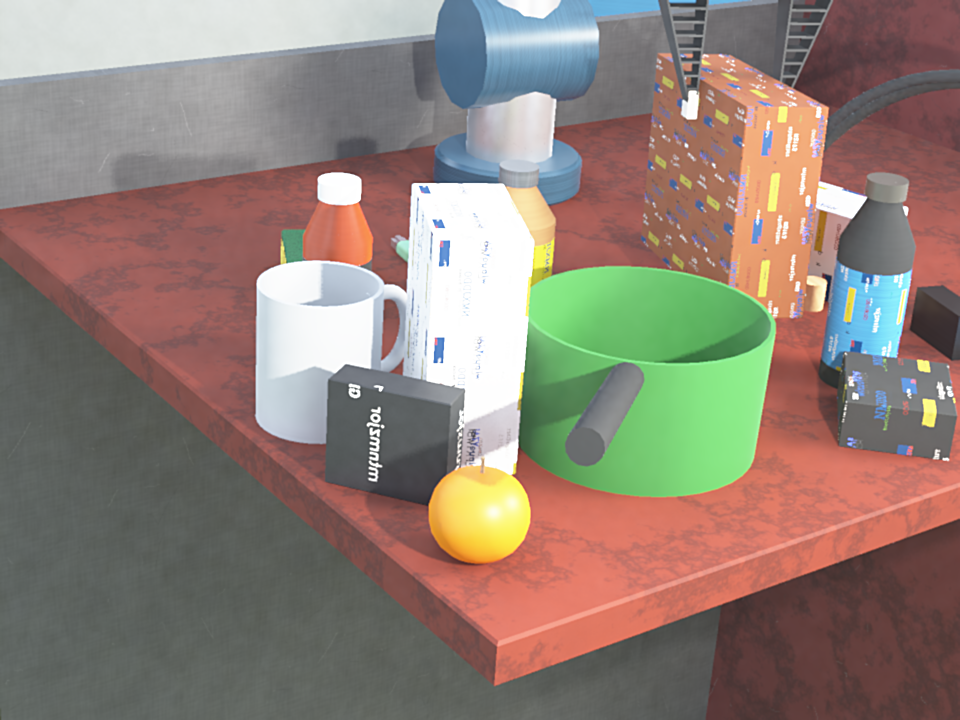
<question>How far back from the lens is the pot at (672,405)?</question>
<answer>1.10 meters.</answer>
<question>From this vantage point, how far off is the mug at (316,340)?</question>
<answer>1.14 meters.</answer>
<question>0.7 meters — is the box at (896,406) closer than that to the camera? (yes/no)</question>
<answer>No.</answer>
